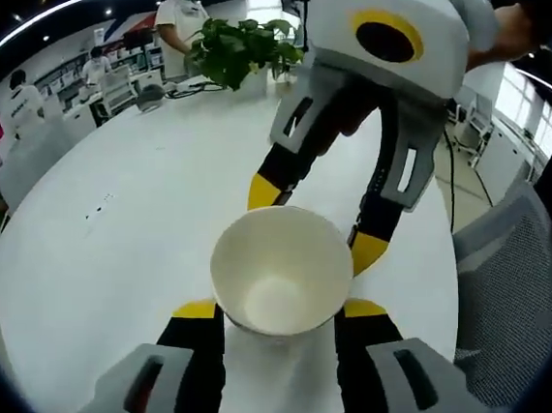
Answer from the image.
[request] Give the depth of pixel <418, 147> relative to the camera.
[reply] 9.6 cm, roughly.
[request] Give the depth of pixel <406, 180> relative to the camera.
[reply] 33.6 cm, roughly.
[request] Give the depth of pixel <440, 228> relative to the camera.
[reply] 25.8 cm, roughly.
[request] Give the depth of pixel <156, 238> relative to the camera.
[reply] 24.9 cm, roughly.
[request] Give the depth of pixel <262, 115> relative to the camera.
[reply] 51.5 cm, roughly.
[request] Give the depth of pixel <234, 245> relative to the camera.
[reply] 11.0 cm, roughly.
